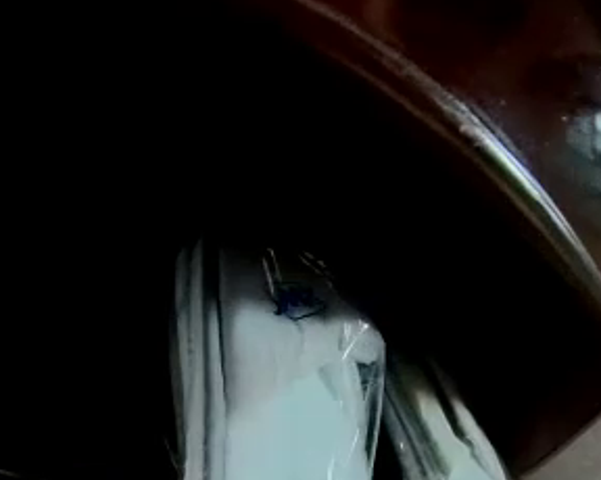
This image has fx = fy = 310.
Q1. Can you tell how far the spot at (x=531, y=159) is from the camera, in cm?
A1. 8.0 centimetres.

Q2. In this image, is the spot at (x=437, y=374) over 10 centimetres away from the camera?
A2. yes

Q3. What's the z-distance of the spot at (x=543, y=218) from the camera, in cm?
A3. Looks like 8.6 centimetres.

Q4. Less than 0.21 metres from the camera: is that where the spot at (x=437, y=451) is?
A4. yes

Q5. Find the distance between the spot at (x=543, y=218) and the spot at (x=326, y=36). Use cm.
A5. Around 7.7 centimetres, point to point.

